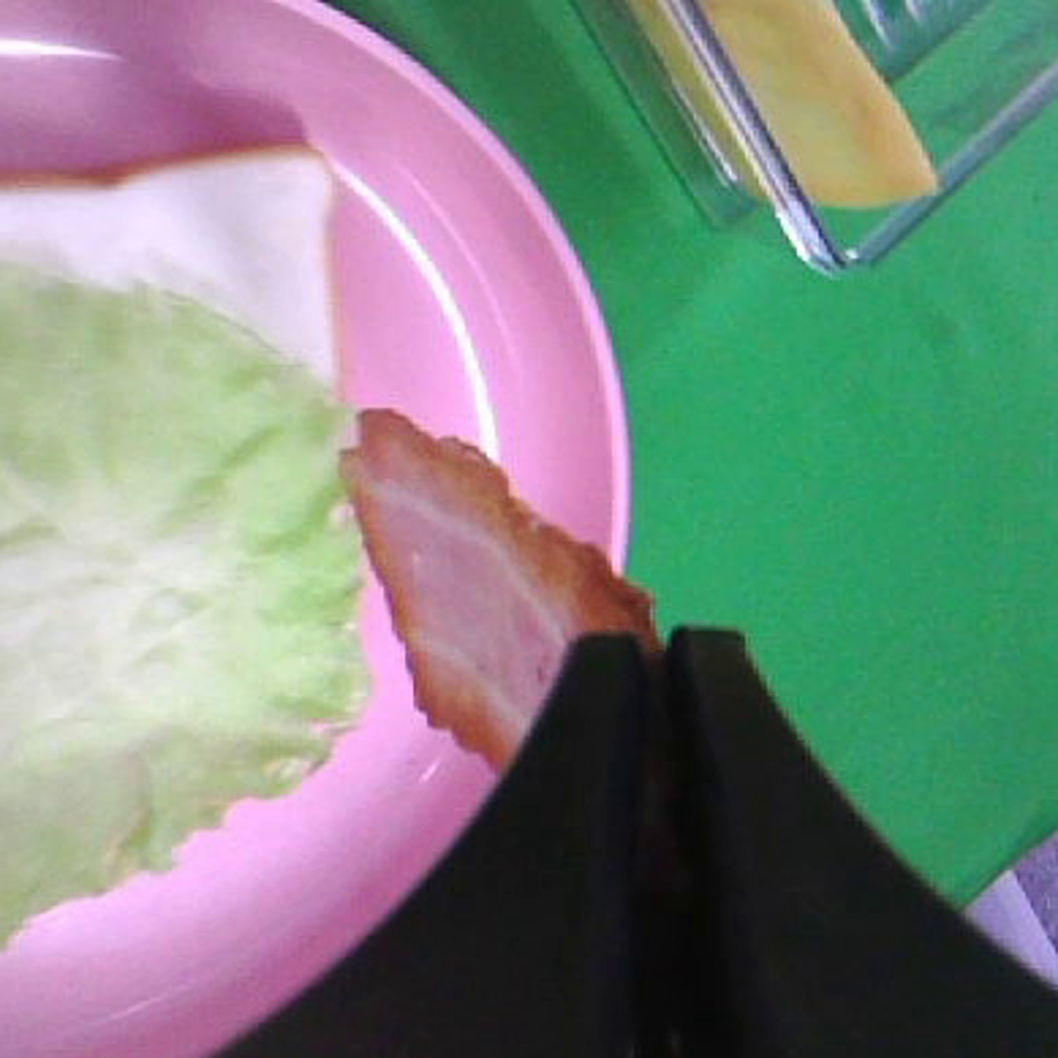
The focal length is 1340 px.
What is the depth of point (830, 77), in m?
0.229
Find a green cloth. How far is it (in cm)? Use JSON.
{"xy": [996, 482], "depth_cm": 36.3}
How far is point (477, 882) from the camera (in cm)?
7.8
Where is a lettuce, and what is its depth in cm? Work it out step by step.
Position in the image: (72, 545)
Opposite edges: (73, 284), (73, 896)
Size in the image = 896 - 284 = 612 px
Physical size ≈ 10.6 cm
Depth = focal length * physical size / size in the image = 1340 * 10.6 / 612 = 23.2 cm
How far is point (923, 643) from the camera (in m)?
0.358
